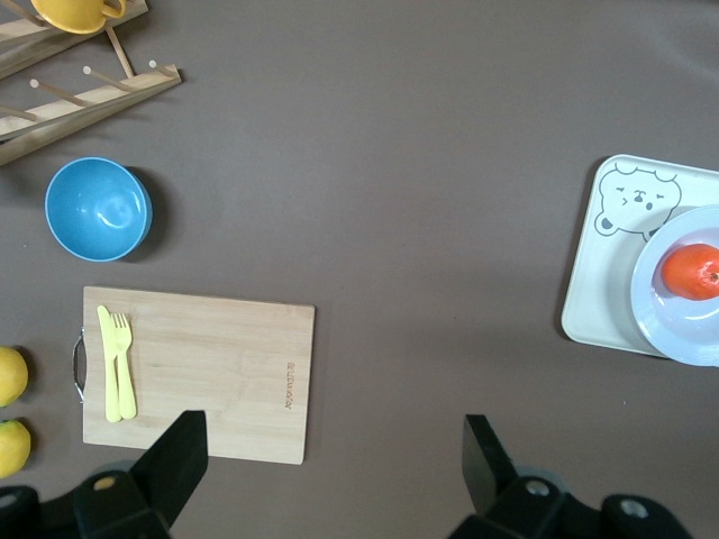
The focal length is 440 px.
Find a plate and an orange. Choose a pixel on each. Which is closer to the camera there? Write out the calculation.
Plate: pixel (657, 309), depth ≈ 61.4 cm
Orange: pixel (691, 271), depth ≈ 54.6 cm
Compare the depths: 54.6 < 61.4
Answer: orange
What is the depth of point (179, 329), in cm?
61.9
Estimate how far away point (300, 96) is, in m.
0.589
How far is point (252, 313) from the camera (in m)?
0.614
